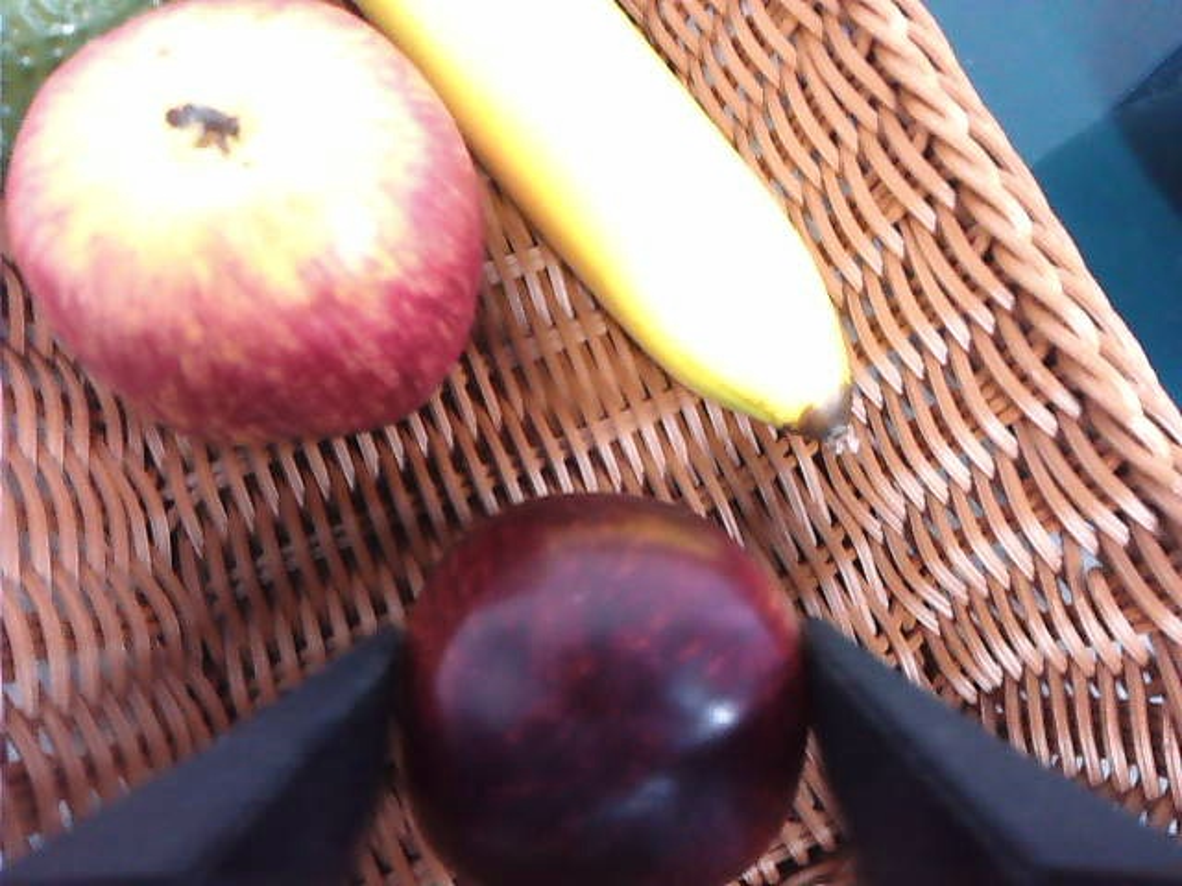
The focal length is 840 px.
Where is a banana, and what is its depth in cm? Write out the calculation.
Location: (628, 205)
Edges: (554, 249), (711, 120)
Size in the image = sqrt((711 - 554)^2 + (249 - 120)^2) = 203 px
Actual size ≈ 3.8 cm
Distance = focal length * actual size / size in the image = 840 * 3.8 / 203 = 15.7 cm
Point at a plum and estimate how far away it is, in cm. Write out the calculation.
Location: (601, 693)
Edges: (403, 690), (806, 690)
Size in the image = 806 - 403 = 403 px
Actual size ≈ 5.1 cm
Distance = focal length * actual size / size in the image = 840 * 5.1 / 403 = 10.6 cm
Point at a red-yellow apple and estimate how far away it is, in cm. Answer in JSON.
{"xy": [242, 211], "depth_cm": 11.3}
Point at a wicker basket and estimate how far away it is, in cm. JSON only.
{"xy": [1035, 464], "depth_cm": 14.2}
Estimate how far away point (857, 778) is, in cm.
10.1
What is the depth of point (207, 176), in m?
0.113
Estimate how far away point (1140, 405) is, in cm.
12.8
